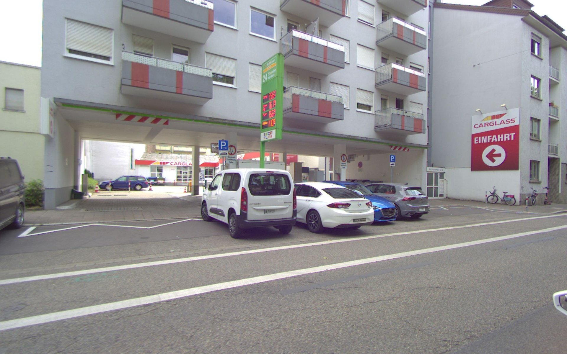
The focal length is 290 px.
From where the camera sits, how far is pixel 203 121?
13798 millimetres

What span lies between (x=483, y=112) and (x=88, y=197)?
86.9ft

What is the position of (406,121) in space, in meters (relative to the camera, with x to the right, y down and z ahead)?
(8.03, -3.70, 19.25)

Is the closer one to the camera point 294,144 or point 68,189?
point 68,189

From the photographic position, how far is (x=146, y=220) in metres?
9.38

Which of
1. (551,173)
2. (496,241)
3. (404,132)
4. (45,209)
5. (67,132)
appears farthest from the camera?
(551,173)

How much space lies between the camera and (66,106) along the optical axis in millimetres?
11182

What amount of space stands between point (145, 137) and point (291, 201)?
15394 mm

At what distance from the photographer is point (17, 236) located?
22.5 ft

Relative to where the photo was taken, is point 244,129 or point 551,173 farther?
point 551,173

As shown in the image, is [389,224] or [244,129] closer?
[389,224]

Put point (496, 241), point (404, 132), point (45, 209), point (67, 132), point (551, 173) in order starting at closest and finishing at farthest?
point (496, 241) < point (45, 209) < point (67, 132) < point (404, 132) < point (551, 173)

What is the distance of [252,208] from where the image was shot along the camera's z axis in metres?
7.55

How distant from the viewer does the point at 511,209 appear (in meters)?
16.0

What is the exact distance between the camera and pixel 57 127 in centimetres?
1163

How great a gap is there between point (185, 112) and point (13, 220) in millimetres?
6894

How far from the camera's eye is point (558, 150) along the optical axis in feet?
76.9

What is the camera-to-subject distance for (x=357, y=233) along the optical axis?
26.9 feet

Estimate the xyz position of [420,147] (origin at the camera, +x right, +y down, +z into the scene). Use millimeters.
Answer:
(10402, -2325, 22424)

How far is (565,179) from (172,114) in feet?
100

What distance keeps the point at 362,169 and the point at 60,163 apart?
22695mm

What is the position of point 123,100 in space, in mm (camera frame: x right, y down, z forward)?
(-6704, -3134, 12052)

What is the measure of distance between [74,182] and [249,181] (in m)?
13.5
